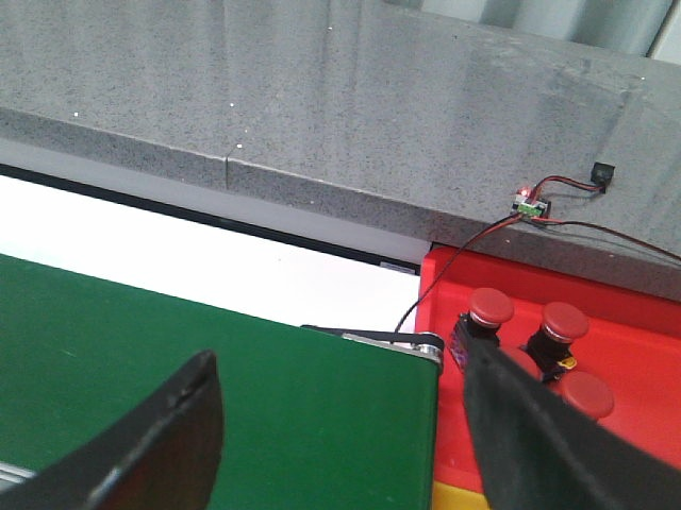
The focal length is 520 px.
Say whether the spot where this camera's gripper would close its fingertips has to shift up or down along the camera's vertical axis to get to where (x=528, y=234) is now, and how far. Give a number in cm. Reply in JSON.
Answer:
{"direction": "up", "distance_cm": 4.0}

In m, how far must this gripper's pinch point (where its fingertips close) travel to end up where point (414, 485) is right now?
0.240

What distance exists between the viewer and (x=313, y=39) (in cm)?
79.2

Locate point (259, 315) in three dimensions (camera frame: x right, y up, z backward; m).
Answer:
(-0.074, -0.068, -0.495)

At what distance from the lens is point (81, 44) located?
2.193 feet

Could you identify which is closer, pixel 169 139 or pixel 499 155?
pixel 169 139

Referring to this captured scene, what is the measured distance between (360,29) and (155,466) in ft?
2.846

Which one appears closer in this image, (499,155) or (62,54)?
(499,155)

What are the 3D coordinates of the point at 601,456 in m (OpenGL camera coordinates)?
(0.035, -0.028, -0.070)

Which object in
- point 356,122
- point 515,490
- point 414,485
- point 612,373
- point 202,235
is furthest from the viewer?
point 356,122

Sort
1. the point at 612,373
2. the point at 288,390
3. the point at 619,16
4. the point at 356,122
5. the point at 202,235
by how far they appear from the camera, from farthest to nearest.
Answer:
the point at 619,16 → the point at 356,122 → the point at 202,235 → the point at 612,373 → the point at 288,390

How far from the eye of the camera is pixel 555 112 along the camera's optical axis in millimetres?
712

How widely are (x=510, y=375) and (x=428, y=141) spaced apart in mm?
530

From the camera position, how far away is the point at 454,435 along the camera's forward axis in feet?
1.395

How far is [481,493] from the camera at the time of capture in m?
0.363

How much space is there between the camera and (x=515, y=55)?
86.2 cm

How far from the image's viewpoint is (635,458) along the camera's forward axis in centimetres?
6.9

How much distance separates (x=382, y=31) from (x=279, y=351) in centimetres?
65.6

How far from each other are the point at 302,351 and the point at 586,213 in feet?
1.090

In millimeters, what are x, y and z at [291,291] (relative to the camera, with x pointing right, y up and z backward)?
(-46, -49, -523)

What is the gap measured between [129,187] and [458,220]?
357 millimetres

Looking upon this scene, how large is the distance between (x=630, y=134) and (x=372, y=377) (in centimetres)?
53.4

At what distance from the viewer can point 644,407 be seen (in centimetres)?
47.1

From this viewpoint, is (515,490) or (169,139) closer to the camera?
(515,490)

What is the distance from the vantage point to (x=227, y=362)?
0.368m

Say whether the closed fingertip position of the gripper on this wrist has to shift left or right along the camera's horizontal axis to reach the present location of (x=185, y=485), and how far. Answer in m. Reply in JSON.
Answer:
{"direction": "left", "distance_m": 0.028}

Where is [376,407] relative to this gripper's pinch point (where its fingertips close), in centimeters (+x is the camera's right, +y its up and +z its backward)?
(2.4, -8.0, -24.1)
